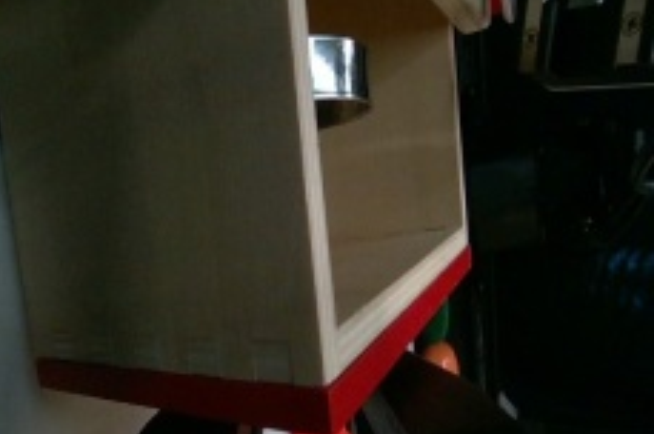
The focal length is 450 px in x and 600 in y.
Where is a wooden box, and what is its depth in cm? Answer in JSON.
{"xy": [189, 238], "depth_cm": 7.6}
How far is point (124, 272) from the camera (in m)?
0.086
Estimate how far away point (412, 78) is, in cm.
14.2
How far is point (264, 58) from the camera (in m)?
0.064
